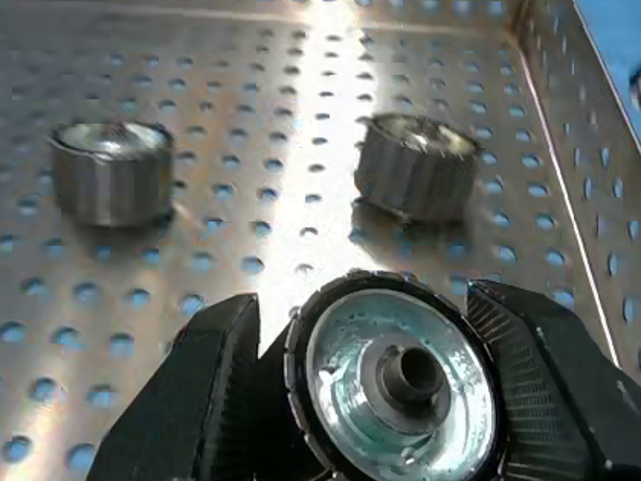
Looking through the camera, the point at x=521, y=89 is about 24.0 cm away.
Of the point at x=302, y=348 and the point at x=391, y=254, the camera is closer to the point at x=302, y=348.
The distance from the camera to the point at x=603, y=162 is 18.0 cm.
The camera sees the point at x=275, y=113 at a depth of 22.2 cm.
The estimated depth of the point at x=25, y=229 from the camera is 18.0 cm.
